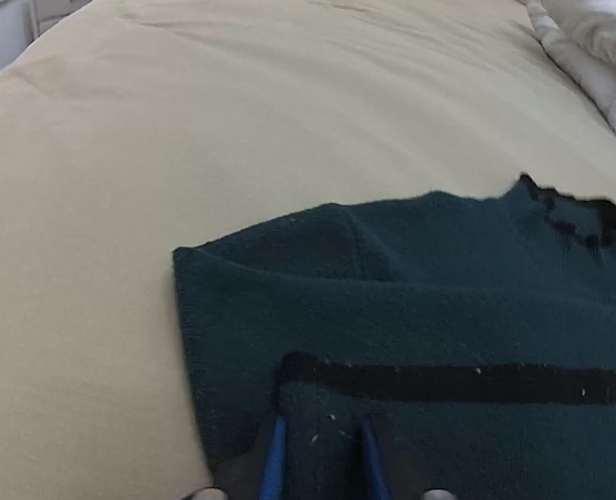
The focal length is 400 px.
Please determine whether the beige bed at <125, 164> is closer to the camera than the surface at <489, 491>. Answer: no
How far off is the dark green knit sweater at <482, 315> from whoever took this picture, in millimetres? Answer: 152 mm
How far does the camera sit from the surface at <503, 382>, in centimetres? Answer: 13.8 cm
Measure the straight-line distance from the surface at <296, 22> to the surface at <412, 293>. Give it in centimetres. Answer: 37.6 cm
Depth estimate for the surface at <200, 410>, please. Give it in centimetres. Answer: 12.3 cm
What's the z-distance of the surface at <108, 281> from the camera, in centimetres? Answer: 15.4 cm
